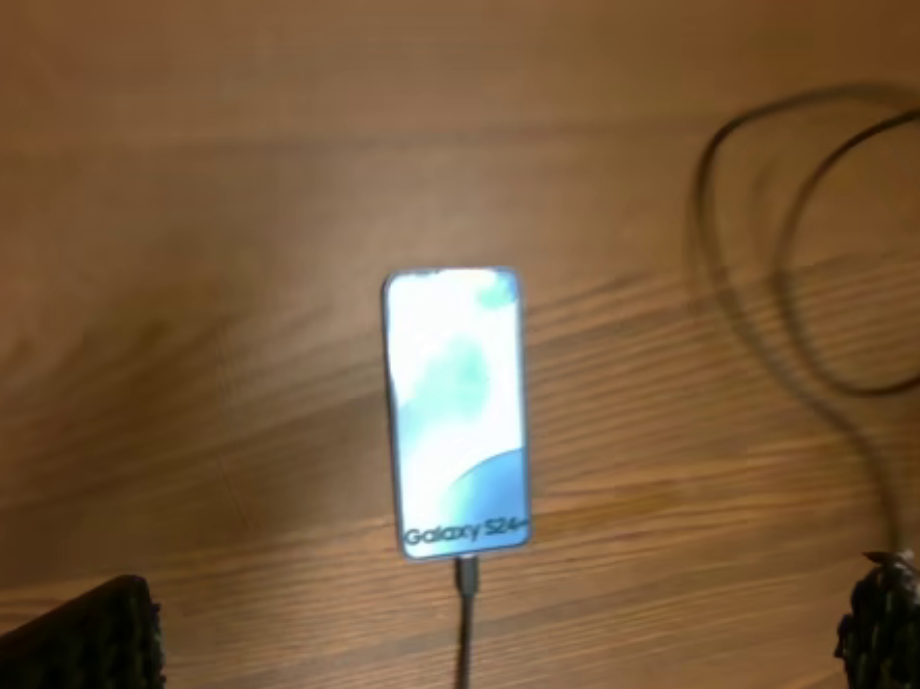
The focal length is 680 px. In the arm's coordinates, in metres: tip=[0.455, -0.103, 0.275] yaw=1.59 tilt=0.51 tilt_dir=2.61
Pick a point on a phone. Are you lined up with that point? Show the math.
Phone: at (451, 308)
Going straight down, the gripper lands at: (336, 420)
Error right in the image ≈ 0.061 m
Error up in the image ≈ 0.063 m
Image right, in the arm's axes = (cos(yaw), sin(yaw)) = (cos(1.59), sin(1.59)) = (-0.019, 1.000)
Image up, in the arm's axes = (-sin(yaw), cos(yaw)) = (-1.000, -0.019)
Move = error right × image right + error up × image up = 0.061 × (-0.019, 1.000) + 0.063 × (-1.000, -0.019) = (-0.064, 0.060) m
Target = tip + move = (0.455, -0.103) + (-0.064, 0.060) = (0.391, -0.043) m
Length of the move = √((-0.064)² + 0.060²) = 0.088 m
Lined up (within 0.02 m)? 0.088 ≥ 0.02, so no
